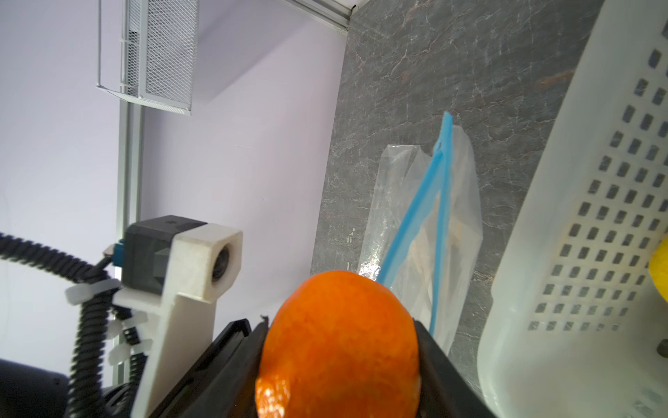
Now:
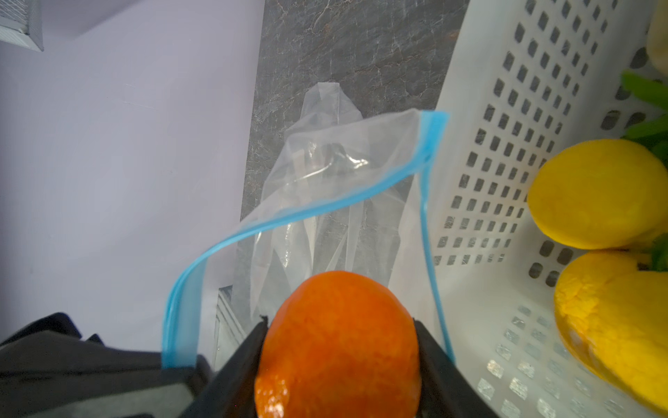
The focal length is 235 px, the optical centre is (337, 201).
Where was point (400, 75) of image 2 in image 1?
[483, 120]
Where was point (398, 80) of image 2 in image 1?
[480, 124]
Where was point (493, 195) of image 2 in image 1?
[602, 262]
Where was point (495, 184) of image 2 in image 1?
[604, 251]
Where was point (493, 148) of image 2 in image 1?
[599, 217]
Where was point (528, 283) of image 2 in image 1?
[655, 360]
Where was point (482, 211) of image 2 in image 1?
[589, 278]
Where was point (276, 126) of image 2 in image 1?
[351, 161]
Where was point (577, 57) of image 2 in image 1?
out of view
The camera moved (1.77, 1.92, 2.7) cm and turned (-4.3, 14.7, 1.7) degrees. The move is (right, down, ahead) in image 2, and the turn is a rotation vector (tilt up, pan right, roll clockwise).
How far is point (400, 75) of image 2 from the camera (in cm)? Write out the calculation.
Same point in image 1: (483, 120)
Lens distortion: small, but non-square pixels can throw off triangulation
Depth by eye ≈ 24.4 cm
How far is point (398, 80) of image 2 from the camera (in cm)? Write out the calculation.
Same point in image 1: (480, 124)
Lens distortion: small, but non-square pixels can throw off triangulation
Depth by eye ≈ 24.6 cm
